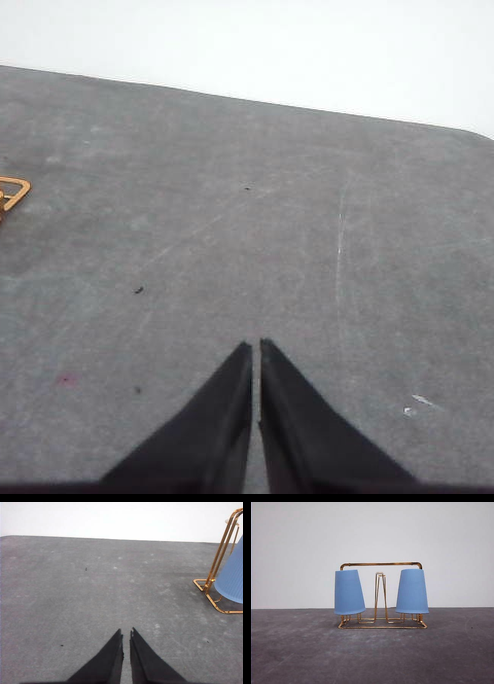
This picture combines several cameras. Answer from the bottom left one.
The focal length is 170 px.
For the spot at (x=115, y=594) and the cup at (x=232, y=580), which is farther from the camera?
The spot at (x=115, y=594) sits farther back.

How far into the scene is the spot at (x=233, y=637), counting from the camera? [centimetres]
Roughly 28.2 cm from the viewpoint.

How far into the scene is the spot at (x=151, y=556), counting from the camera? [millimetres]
I'd estimate 562 mm.

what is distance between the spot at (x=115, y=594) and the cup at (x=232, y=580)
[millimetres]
Around 216 mm, point to point.

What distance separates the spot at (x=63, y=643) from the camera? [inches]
I'd say 9.9 in.

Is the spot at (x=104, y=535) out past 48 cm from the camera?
Yes.

